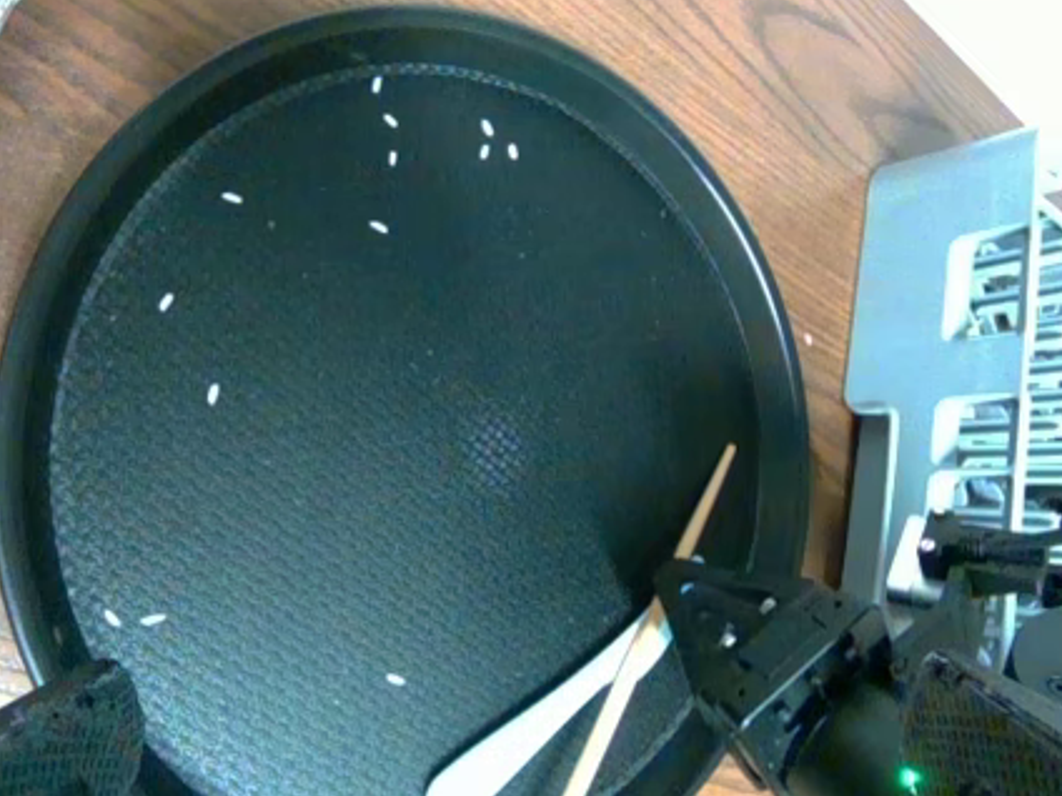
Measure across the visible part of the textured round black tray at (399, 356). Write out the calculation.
Physical span ≈ 27.0 cm
Edges: (86, 171), (592, 649)
Span in pixels = √((592 - 86)² + (649 - 171)²) = 696 px
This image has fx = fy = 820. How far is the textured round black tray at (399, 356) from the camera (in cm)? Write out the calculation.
Distance from the camera = focal length × physical span / span in pixels = 820 × 27.0 / 696 = 31.8 cm
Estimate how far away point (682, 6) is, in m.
0.43
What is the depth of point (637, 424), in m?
0.39
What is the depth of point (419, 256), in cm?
32.9
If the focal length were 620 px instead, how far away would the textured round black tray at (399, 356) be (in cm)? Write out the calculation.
Distance from the camera = focal length × physical span / span in pixels = 620 × 27.0 / 696 = 24.1 cm
